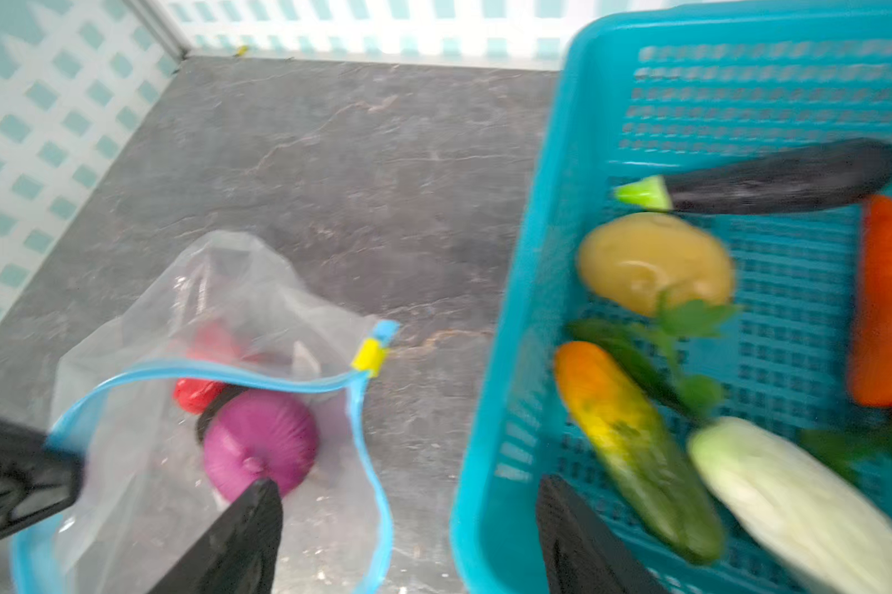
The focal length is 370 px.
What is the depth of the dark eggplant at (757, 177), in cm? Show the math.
Physical size ≈ 3.7 cm
Edges: (754, 158), (763, 213)
Apparent size = √((763 − 754)² + (213 − 158)²) = 56 px
Depth = focal length × physical size / apparent size = 370 × 3.7 / 56 = 24.4 cm
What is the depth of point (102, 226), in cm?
53.1
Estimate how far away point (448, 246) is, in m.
0.356
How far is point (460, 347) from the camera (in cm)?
31.7
